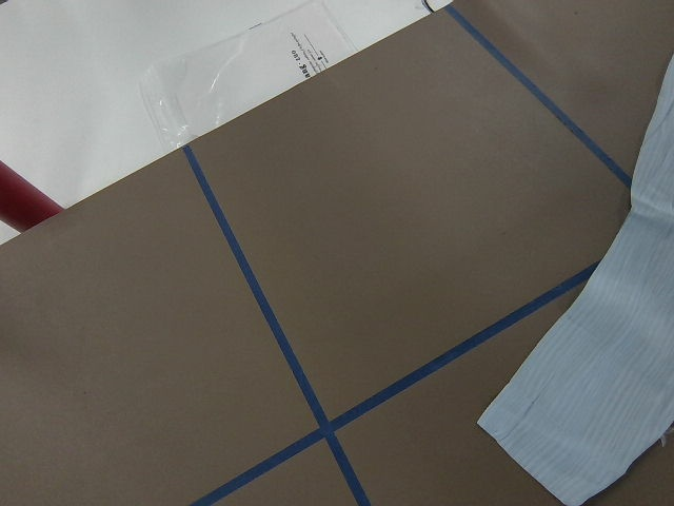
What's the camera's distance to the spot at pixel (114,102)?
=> It's 832 millimetres away.
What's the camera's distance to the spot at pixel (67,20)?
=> It's 947 millimetres away.
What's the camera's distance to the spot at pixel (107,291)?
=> It's 563 millimetres away.
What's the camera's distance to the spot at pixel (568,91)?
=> It's 579 millimetres away.
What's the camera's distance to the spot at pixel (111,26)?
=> It's 918 millimetres away.
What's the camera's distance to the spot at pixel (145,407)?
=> It's 500 millimetres away.
